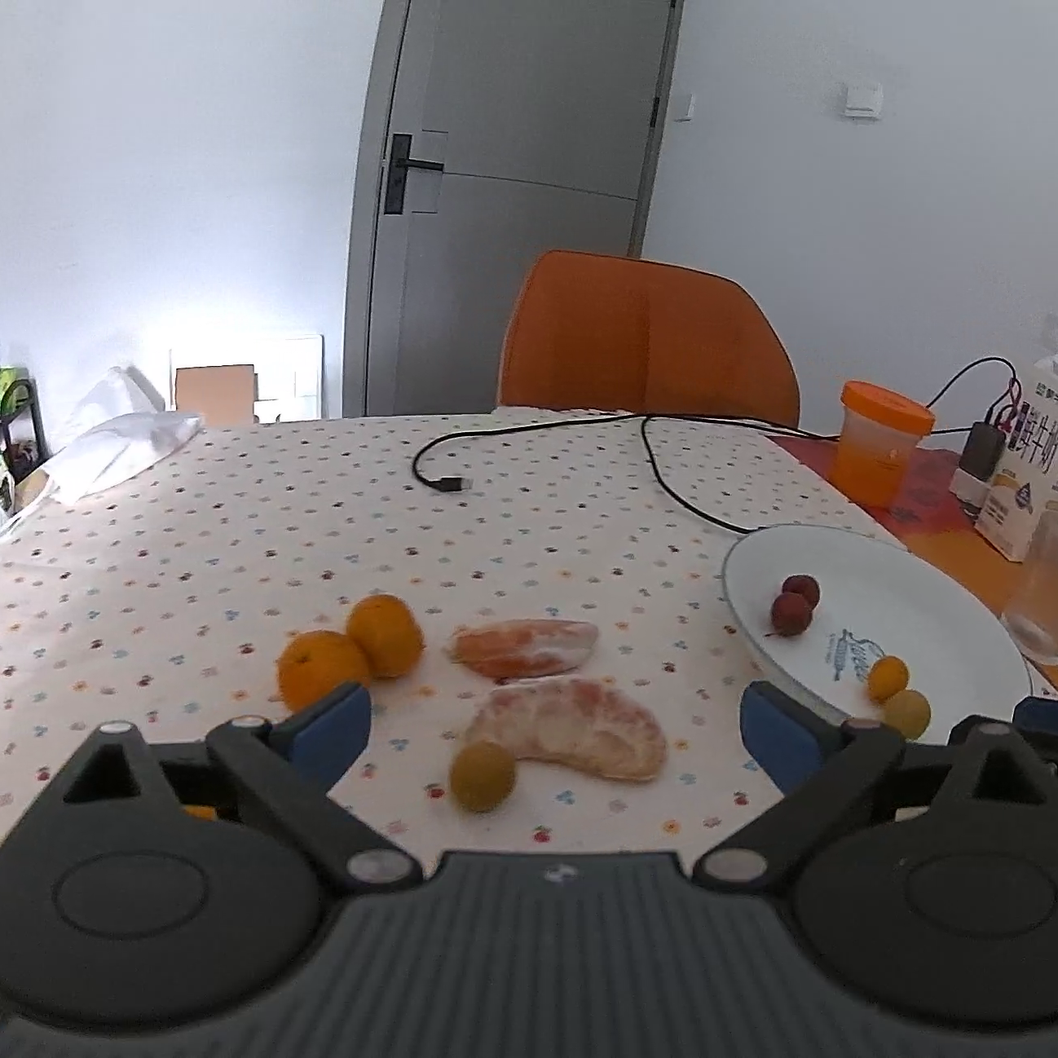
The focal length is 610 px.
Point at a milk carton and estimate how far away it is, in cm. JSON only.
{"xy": [1038, 473], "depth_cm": 46.4}
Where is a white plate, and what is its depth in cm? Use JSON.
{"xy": [884, 601], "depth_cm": 37.1}
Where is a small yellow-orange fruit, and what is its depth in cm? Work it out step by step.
Position in the image: (382, 627)
Edges: (363, 599), (410, 670)
Size in the image = √((410 − 363)² + (670 − 599)²) = 85 px
True size ≈ 3.9 cm
Depth = focal length × true size / size in the image = 610 × 3.9 / 85 = 28.0 cm
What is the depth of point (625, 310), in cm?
82.5
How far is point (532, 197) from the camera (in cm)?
155.6
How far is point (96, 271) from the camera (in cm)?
117.6
